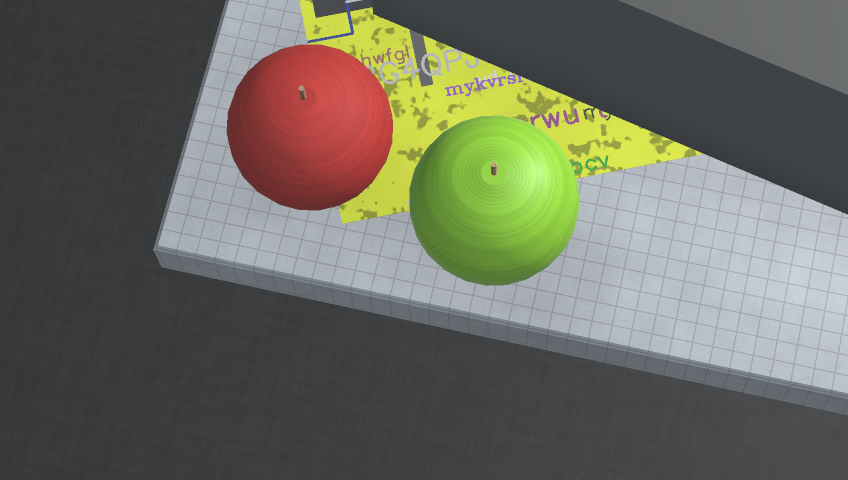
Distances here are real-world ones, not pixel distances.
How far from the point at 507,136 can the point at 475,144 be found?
0.048 feet

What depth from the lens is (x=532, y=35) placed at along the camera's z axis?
93.2 centimetres

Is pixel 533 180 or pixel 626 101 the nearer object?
pixel 533 180

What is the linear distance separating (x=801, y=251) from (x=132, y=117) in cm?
102.6

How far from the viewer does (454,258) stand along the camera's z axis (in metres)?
0.90

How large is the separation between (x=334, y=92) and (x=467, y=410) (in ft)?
2.92

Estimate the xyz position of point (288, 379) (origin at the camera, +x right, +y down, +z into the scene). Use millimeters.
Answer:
(-117, 120, 1785)

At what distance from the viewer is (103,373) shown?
5.879 ft

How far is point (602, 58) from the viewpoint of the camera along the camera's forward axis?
3.019ft

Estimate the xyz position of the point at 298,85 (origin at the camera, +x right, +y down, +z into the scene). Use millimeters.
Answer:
(-55, -68, 908)

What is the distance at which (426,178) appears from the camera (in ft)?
2.96

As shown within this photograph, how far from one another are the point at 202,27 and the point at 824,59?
100.7cm

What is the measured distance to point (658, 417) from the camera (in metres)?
1.76

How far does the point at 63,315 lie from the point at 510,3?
980mm

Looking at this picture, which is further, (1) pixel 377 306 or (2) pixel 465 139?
(1) pixel 377 306

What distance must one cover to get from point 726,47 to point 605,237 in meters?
0.13

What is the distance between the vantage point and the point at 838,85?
84.5 centimetres

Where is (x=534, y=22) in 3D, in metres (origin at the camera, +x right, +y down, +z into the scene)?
(0.049, -0.096, 0.918)

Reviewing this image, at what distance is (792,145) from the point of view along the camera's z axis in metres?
0.91

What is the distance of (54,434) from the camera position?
1775 millimetres
